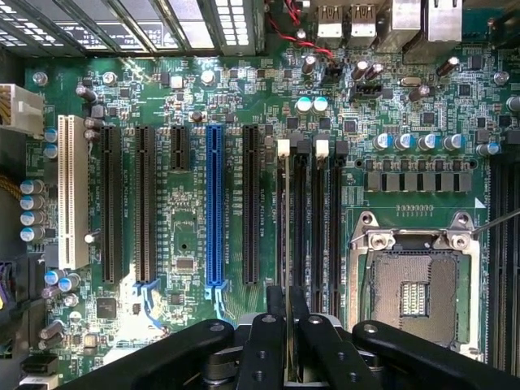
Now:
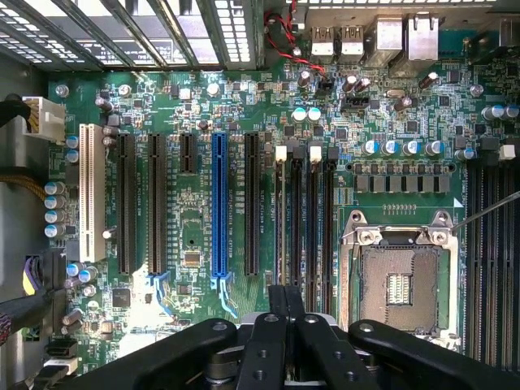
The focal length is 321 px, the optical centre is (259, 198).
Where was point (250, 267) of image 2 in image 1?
[249, 275]
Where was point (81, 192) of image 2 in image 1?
[60, 192]
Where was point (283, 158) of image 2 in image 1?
[286, 153]
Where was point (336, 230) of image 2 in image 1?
[345, 233]
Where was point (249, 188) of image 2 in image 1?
[248, 186]
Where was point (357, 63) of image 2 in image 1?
[367, 48]
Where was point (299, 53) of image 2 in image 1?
[303, 35]
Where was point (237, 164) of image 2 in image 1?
[234, 160]
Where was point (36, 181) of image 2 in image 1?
[11, 179]
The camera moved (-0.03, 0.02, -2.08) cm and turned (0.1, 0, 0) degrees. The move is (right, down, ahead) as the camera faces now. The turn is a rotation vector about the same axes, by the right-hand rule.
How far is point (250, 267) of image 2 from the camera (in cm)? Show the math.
In image 1: (249, 275)
Lens distortion: small
Without the rotation = (249, 275) rotated by (-0.1, 0, 0) degrees = (249, 276)
Disparity in y = 276 - 267 = 9 px, too small to triangulate
Depth: about 20.4 cm
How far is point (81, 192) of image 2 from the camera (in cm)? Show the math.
In image 1: (60, 192)
Lens distortion: small
Without the rotation = (60, 192) rotated by (-0.1, 0, 0) degrees = (60, 193)
Disparity in x = 60 - 81 = -21 px
Pixels from centre = 60 - 259 = -199 px
Depth = (focal length * move right - pixels from centre * move ahead) / disparity = (321 * (-0.03) - (-199) * (-2.08)) / (-21) = (-9.63 - 413.92) / (-21) = -423.55 / (-21) = 20.2 cm
